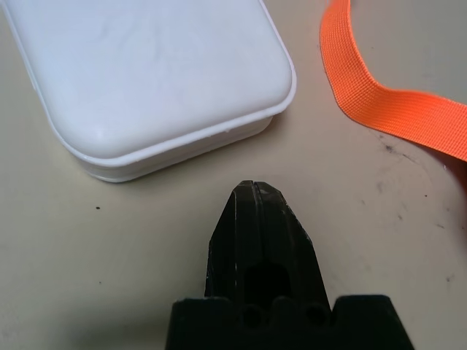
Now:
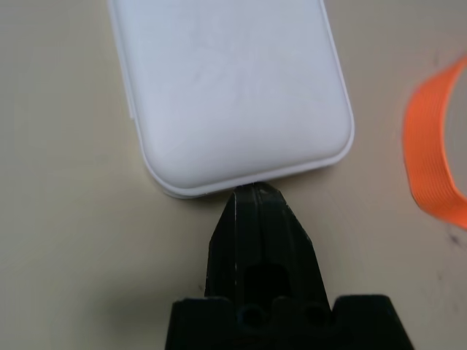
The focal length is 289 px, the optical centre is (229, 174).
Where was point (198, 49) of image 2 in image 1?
out of view
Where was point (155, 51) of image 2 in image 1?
out of view
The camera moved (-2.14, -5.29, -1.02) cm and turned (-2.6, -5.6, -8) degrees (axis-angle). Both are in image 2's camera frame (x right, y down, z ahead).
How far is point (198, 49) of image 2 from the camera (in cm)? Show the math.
Same point in image 1: out of view, so can't triangulate
Depth ≈ 12.4 cm
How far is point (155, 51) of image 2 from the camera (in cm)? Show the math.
Same point in image 1: out of view, so can't triangulate
Depth ≈ 12.2 cm
